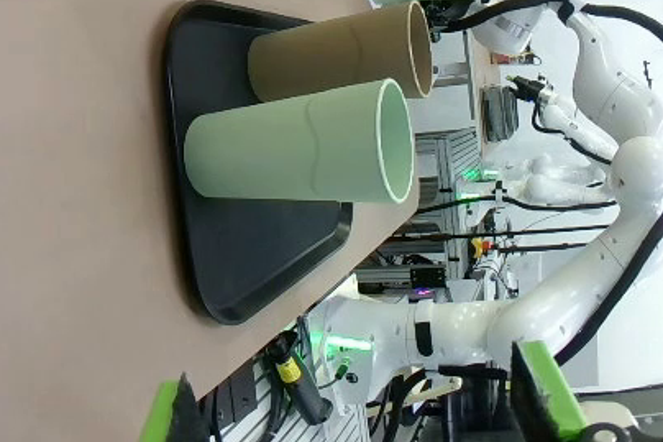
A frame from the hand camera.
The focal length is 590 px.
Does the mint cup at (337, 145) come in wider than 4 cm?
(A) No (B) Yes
(B) Yes

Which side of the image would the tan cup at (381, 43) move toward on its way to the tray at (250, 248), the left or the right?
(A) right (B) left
(B) left

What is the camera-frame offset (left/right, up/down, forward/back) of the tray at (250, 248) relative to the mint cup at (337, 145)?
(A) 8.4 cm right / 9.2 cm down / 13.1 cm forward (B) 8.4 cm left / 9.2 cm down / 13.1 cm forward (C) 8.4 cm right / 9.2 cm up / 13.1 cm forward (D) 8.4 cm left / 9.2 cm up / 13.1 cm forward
(B) 8.4 cm left / 9.2 cm down / 13.1 cm forward

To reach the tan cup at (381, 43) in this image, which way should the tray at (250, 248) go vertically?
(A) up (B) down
(A) up

